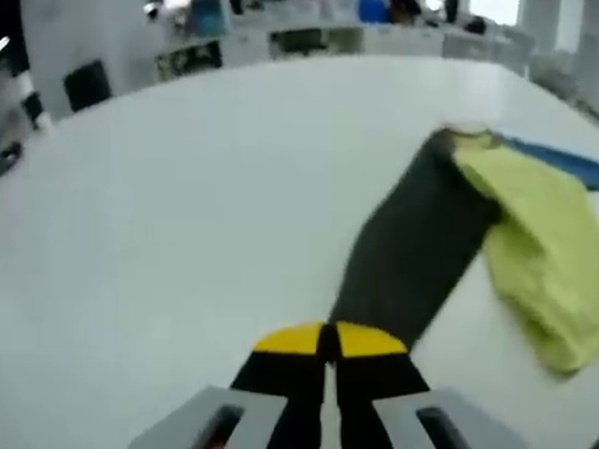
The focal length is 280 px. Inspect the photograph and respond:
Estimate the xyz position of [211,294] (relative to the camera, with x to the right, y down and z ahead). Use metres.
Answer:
(-0.090, 0.071, 0.267)

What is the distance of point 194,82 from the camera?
792mm

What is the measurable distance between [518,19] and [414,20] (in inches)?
116.81

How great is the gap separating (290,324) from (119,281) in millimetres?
213

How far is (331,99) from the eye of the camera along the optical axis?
22.72 inches

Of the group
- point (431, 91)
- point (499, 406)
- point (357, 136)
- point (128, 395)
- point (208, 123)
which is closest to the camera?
point (499, 406)

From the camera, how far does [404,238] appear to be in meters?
0.28

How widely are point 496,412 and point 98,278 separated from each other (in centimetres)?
44.7

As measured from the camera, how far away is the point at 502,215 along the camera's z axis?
11.30 inches

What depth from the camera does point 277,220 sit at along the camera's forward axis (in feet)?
1.08

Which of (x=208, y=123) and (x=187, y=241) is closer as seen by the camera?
(x=187, y=241)

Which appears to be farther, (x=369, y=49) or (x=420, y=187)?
(x=369, y=49)

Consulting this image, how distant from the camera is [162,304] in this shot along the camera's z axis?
0.853 ft

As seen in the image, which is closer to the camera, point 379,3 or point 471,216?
point 471,216

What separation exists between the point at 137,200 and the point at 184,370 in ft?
0.92

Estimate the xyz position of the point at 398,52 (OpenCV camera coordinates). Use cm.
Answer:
(82.8, -148.7, 197.8)

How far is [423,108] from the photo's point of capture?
0.54 metres

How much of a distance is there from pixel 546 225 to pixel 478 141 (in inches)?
8.59

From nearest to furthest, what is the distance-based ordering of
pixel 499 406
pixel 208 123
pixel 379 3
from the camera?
pixel 499 406 < pixel 208 123 < pixel 379 3

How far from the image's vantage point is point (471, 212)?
0.961ft

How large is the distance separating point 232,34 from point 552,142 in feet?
7.11

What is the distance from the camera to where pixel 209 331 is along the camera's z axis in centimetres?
24.0

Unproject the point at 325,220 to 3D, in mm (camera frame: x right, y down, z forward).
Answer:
(30, -5, 324)
